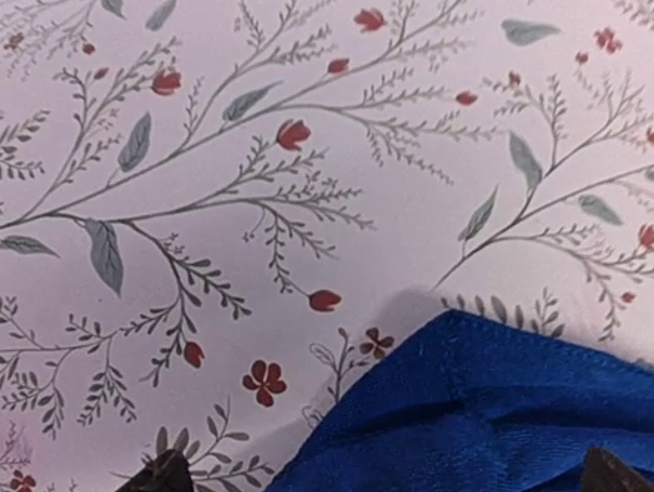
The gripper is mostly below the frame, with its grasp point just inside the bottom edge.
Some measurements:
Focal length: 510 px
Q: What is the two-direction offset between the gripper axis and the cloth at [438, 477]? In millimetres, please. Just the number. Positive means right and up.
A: [+17, -56]
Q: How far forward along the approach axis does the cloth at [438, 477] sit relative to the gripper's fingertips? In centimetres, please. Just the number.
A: 4.1
